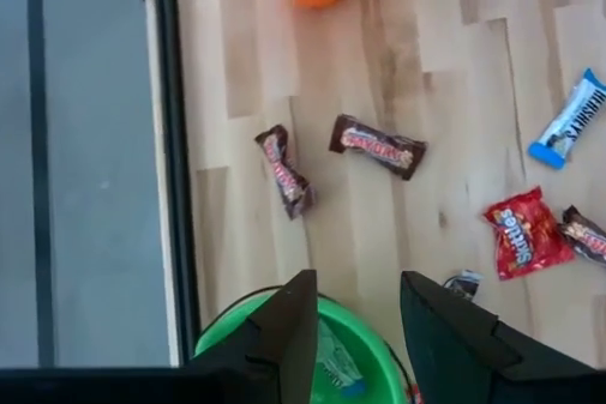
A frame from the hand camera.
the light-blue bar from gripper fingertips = 12.0 inches
